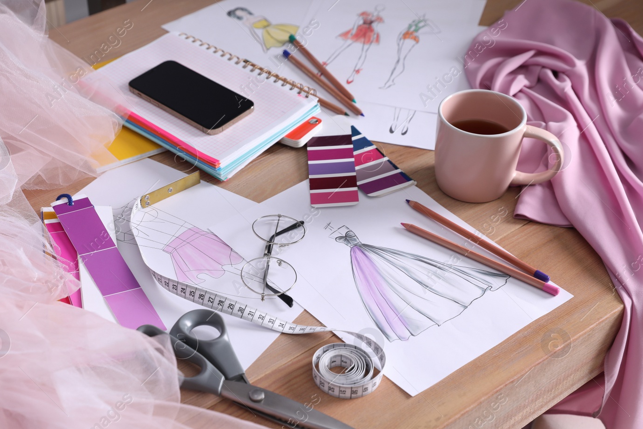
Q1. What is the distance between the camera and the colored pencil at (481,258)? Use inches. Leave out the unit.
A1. 29.2

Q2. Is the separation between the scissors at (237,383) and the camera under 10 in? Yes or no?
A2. no

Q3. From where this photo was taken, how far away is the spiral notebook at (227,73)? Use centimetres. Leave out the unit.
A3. 90.5

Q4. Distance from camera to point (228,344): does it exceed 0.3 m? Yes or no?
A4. yes

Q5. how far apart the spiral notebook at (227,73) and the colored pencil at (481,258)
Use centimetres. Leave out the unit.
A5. 33.4

